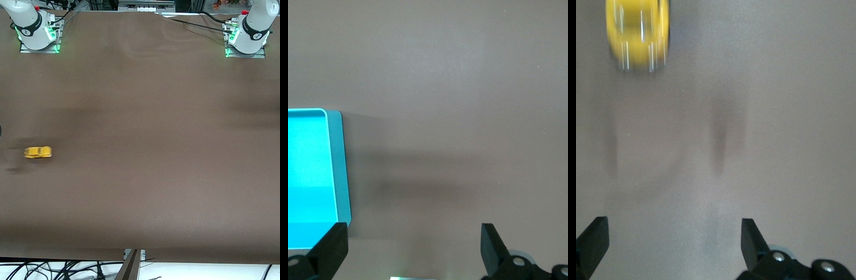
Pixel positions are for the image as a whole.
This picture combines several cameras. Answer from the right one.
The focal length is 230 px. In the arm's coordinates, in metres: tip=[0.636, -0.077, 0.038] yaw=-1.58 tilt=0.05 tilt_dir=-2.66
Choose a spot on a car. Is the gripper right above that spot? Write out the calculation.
Car: pixel (637, 35)
Going straight down, the gripper lands at: (678, 200)
Error right in the picture: about -0.029 m
Error up in the picture: about 0.138 m
Picture right, in the arm's axes = (cos(yaw), sin(yaw)) = (cos(-1.58), sin(-1.58)) = (-0.009, -1.000)
Picture up, in the arm's axes = (-sin(yaw), cos(yaw)) = (1.000, -0.009)
Move = error right * picture right + error up * picture up = -0.029 * (-0.009, -1.000) + 0.138 * (1.000, -0.009) = (0.138, 0.028) m
Target = tip + move = (0.636, -0.077) + (0.138, 0.028) = (0.774, -0.049) m
Length of the move = sqrt(0.138^2 + 0.028^2) = 0.141 m
Lined up (within 0.02 m)? 0.141 >= 0.02, so no
